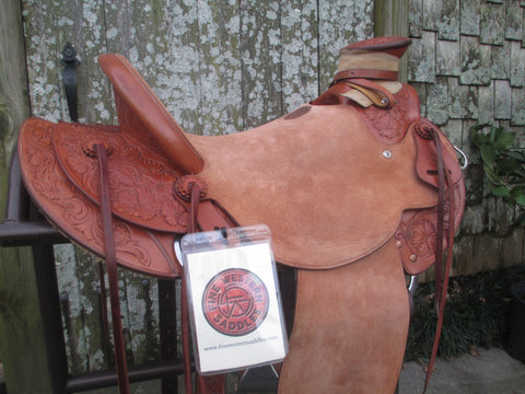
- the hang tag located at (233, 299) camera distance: 16.5 inches.
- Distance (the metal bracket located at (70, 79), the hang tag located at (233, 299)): 29.9 inches.
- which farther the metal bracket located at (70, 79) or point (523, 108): Point (523, 108).
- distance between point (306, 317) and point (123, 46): 31.4 inches.
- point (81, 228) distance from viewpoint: 17.6 inches.
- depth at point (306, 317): 19.9 inches.
